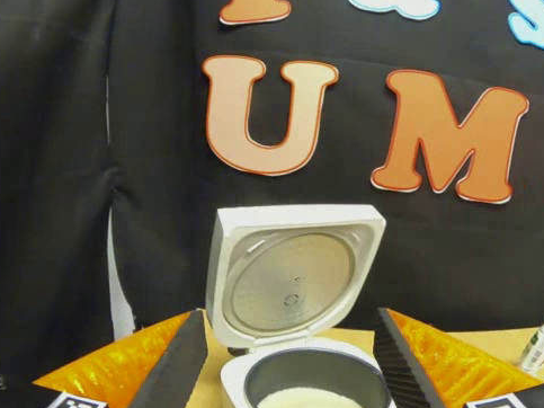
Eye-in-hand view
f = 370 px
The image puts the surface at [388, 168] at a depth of 79 centimetres.
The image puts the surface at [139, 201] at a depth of 95 centimetres.
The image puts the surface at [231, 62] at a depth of 80 centimetres.
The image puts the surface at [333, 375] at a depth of 50 centimetres.
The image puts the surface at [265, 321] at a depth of 48 centimetres.
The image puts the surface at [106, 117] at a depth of 88 centimetres.
